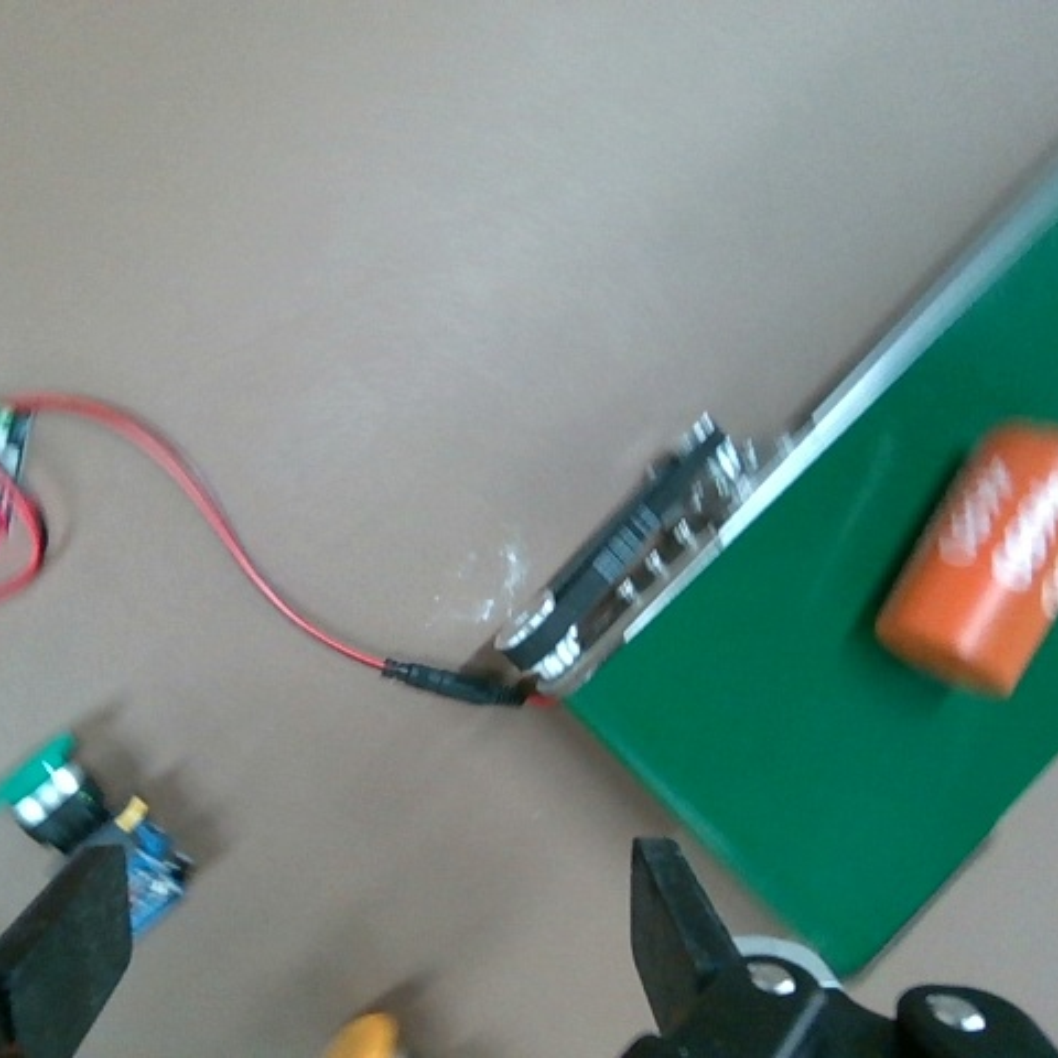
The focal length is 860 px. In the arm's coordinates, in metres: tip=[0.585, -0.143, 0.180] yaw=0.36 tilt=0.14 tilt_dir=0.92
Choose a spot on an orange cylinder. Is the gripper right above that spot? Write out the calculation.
Orange cylinder: at (997, 563)
Going straight down, the gripper lands at: (359, 684)
Error right in the picture ≈ 0.208 m
Error up in the picture ≈ 0.049 m
Picture right, in the arm's axes = (cos(yaw), sin(yaw)) = (cos(0.36), sin(0.36)) = (0.936, 0.352)
Picture up, in the arm's axes = (-sin(yaw), cos(yaw)) = (-0.352, 0.936)
Move = error right × picture right + error up × picture up = 0.208 × (0.936, 0.352) + 0.049 × (-0.352, 0.936) = (0.177, 0.119) m
Target = tip + move = (0.585, -0.143) + (0.177, 0.119) = (0.762, -0.024) m
Length of the move = √(0.177² + 0.119²) = 0.213 m
Lined up (within 0.02 m)? 0.213 ≥ 0.02, so no
